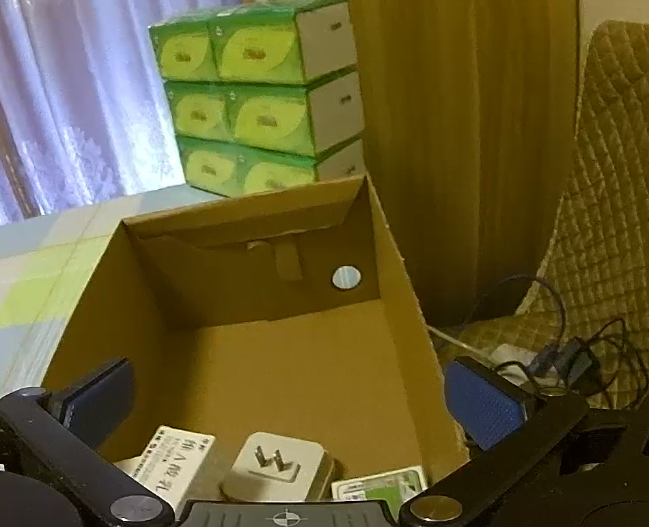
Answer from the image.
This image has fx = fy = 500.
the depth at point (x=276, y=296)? Point (x=276, y=296) is at a depth of 46.0 centimetres.
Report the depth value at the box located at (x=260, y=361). The range from the camera to the box located at (x=260, y=361) is 43.5 centimetres.
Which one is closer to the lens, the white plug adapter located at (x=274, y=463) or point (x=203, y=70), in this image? Of the white plug adapter located at (x=274, y=463) and point (x=203, y=70), the one in front from the camera's view is the white plug adapter located at (x=274, y=463).
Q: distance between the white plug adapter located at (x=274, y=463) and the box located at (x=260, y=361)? The estimated distance from the box located at (x=260, y=361) to the white plug adapter located at (x=274, y=463) is 13.5 centimetres.
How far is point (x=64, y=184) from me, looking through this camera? The distance between the lens and point (x=64, y=184) is 154.6 centimetres.
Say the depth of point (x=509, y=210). The range from the camera to point (x=509, y=210) is 89.4 centimetres.
